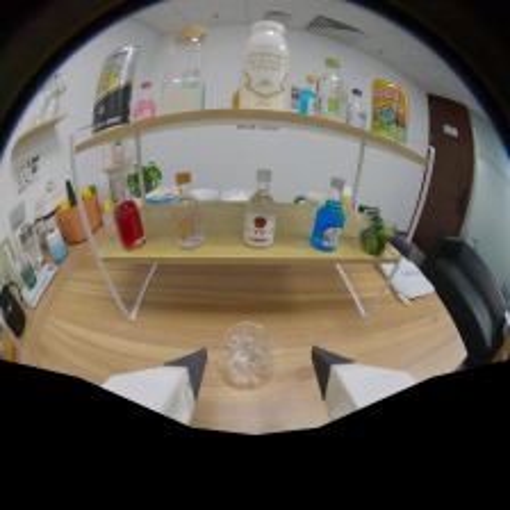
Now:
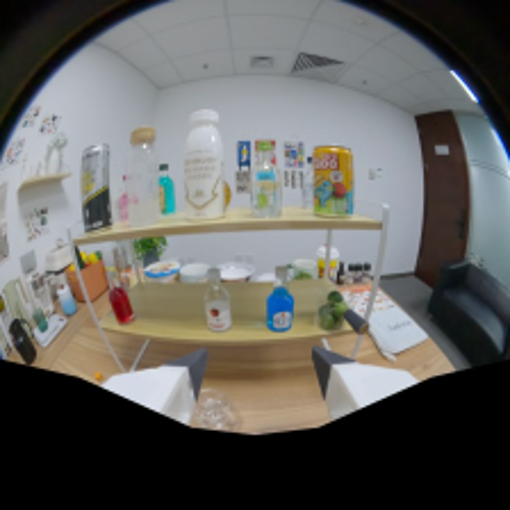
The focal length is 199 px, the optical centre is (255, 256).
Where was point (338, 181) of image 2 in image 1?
[399, 112]
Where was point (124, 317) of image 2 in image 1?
[132, 239]
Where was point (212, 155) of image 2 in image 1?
[282, 54]
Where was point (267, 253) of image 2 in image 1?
hidden
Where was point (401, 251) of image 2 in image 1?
[398, 208]
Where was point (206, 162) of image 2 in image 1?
[275, 58]
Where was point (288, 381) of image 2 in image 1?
[314, 314]
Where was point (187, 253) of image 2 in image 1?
hidden
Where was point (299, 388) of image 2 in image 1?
[326, 322]
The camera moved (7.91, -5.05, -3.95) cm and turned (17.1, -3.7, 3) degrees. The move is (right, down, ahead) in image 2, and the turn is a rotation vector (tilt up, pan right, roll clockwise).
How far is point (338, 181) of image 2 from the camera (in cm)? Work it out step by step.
In image 1: (399, 112)
Lens distortion: too large to triangulate
Estimated depth: about 21.2 cm
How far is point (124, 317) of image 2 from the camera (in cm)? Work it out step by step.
In image 1: (132, 239)
Lens distortion: too large to triangulate
Estimated depth: about 28.4 cm
